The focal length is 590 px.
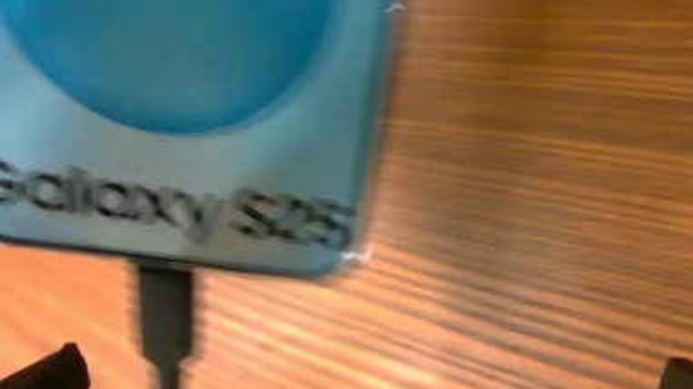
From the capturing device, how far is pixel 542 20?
0.163 meters

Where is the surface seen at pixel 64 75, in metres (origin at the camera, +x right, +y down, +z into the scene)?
(-0.042, -0.018, 0.088)

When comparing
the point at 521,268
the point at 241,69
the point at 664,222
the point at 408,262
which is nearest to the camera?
the point at 241,69

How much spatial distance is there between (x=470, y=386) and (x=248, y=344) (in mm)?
100

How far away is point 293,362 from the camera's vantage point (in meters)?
0.241

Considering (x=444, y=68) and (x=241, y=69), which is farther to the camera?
(x=444, y=68)

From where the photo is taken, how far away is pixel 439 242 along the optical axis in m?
0.194

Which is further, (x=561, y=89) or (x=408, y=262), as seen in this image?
(x=408, y=262)

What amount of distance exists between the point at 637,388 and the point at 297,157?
0.132m

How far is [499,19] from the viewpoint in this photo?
0.557 ft

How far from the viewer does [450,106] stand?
0.602 feet

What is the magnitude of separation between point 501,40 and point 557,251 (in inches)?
2.54

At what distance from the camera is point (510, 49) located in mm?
170

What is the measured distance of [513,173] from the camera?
0.577 feet

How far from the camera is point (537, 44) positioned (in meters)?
0.165

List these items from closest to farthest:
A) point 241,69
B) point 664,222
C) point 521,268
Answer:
1. point 241,69
2. point 664,222
3. point 521,268

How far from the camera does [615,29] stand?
15.3cm

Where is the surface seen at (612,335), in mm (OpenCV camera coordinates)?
(77, 41, 168)

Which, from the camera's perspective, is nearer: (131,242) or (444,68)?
(131,242)

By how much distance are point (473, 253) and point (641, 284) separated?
5.0cm

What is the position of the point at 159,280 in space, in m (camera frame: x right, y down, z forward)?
(-0.035, 0.016, 0.112)

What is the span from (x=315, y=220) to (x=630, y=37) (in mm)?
106

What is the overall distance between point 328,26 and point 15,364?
375mm
